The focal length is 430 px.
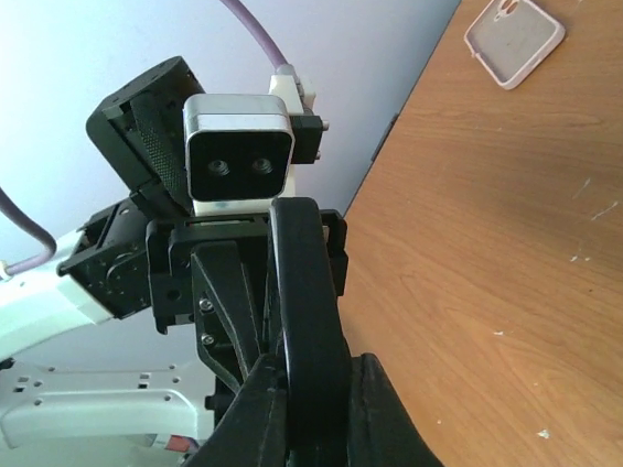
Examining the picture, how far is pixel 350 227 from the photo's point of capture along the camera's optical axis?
0.641 m

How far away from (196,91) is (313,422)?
217mm

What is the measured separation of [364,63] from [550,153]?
1.268 ft

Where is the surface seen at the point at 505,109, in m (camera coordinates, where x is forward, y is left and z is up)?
(0.448, -0.204, 0.131)

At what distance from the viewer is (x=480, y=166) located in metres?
0.450

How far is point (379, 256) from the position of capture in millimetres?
546

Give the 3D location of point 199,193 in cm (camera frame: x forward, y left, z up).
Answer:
(18.8, 4.9, 1.8)

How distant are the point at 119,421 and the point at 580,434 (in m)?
0.370

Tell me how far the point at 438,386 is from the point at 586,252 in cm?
16.8

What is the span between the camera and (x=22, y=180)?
0.596m

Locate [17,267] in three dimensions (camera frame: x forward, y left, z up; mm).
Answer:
(314, 216, -25)

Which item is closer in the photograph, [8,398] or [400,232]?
[8,398]

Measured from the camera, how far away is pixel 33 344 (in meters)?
0.327

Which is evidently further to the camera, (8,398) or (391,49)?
(391,49)

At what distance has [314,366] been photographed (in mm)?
79

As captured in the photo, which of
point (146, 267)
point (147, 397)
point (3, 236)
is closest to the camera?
point (146, 267)

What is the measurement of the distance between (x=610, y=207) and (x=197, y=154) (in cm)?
30.2

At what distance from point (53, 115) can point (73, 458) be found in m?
0.652

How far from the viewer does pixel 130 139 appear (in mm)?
248

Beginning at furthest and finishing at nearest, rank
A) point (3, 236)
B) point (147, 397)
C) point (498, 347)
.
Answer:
point (3, 236) → point (147, 397) → point (498, 347)

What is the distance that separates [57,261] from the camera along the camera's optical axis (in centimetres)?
29.6

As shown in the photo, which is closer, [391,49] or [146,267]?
[146,267]

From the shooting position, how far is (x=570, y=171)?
353mm
